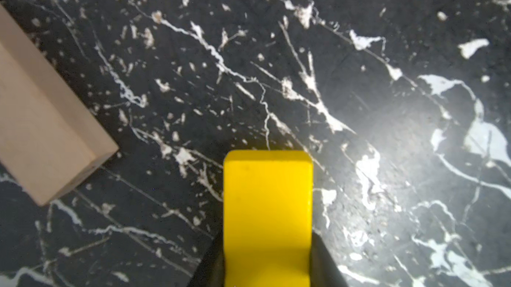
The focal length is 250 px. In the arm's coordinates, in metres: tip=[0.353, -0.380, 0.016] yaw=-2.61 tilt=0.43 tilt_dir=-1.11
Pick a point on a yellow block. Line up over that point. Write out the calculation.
Yellow block: at (268, 217)
Where the gripper would land: (269, 247)
Gap right in the image: about -0.001 m
Gap up in the image: about 0.018 m
Image right, in the arm's axes = (cos(yaw), sin(yaw)) = (cos(-2.61), sin(-2.61)) = (-0.862, -0.507)
Image up, in the arm's axes = (-sin(yaw), cos(yaw)) = (0.507, -0.862)
Move = gap right * image right + gap up * image up = -0.001 * (-0.862, -0.507) + 0.018 * (0.507, -0.862) = (0.010, -0.015) m
Target = tip + move = (0.353, -0.380) + (0.010, -0.015) = (0.363, -0.395) m
Length of the move = sqrt(0.010^2 + (-0.015)^2) = 0.018 m
Lined up before the move (within 0.02 m)? 0.018 < 0.02, so yes
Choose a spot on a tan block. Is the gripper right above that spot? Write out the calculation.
Tan block: at (8, 84)
Where the gripper would land: (269, 247)
Gap right in the image: about -0.082 m
Gap up in the image: about 0.058 m
Image right, in the arm's axes = (cos(yaw), sin(yaw)) = (cos(-2.61), sin(-2.61)) = (-0.862, -0.507)
Image up, in the arm's axes = (-sin(yaw), cos(yaw)) = (0.507, -0.862)
Move = gap right * image right + gap up * image up = -0.082 * (-0.862, -0.507) + 0.058 * (0.507, -0.862) = (0.100, -0.008) m
Target = tip + move = (0.353, -0.380) + (0.100, -0.008) = (0.453, -0.388) m
Length of the move = sqrt(0.100^2 + (-0.008)^2) = 0.100 m
Lined up (within 0.02 m)? 0.100 >= 0.02, so no
